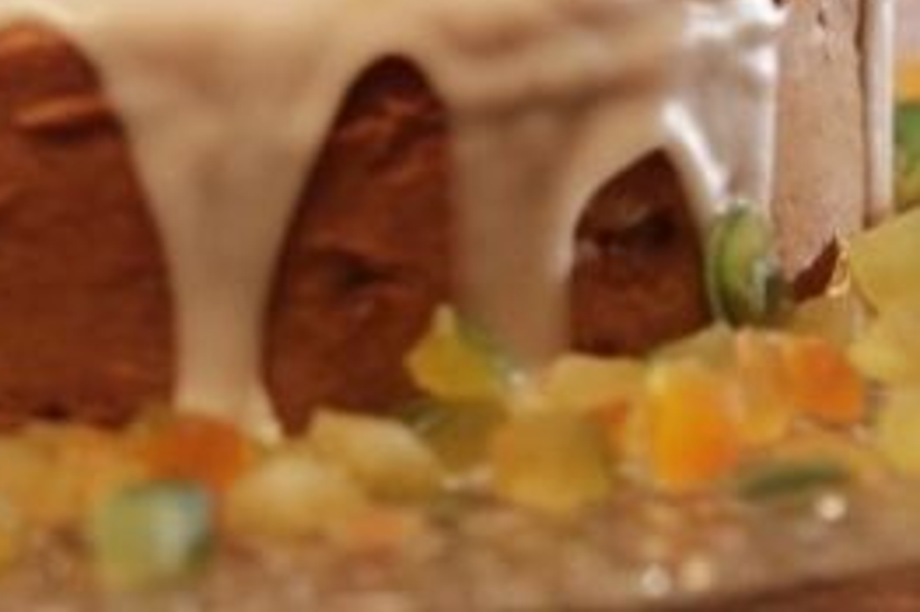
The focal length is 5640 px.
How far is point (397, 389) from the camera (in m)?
0.605
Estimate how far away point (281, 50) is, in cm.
59.5
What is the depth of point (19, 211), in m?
0.598
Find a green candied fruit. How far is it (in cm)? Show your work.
Pixel: (743, 267)
Edge pixels: (732, 204), (750, 323)
Apparent span = √((750 - 732)² + (323 - 204)²) = 120 px
Actual span ≈ 1.3 cm
Distance = focal length × actual span / apparent span = 5640 × 1.3 / 120 = 61.1 cm
